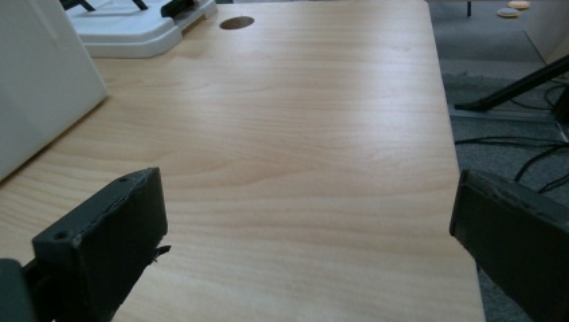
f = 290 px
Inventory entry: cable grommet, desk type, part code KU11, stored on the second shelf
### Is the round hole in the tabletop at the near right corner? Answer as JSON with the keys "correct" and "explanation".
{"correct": false, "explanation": "The round hole is near the far edge of the tabletop, towards the left, not at the near right corner."}

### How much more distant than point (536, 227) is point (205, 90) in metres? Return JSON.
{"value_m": 0.220}

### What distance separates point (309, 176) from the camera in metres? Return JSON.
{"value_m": 0.190}

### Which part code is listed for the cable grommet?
Part code KU11

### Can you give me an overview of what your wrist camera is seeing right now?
I see a light wood-grain tabletop, mostly bare, with a white plastic item with rounded corners at its far left and a plain pale panel or box on the near left. My two dark gripper fingers are open at the sides of the view. Beyond the right edge of the table there is a grey floor with black cables and a black leg or bar.

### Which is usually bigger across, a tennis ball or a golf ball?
A tennis ball is bigger across than a golf ball.

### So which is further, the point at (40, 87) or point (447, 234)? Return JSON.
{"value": "point at (40, 87)"}

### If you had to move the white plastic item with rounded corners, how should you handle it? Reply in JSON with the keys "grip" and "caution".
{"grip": "pinch a thin edge or rim gently and keep it level", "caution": "there are dark things on or in it that could shift or fall, so move slowly"}

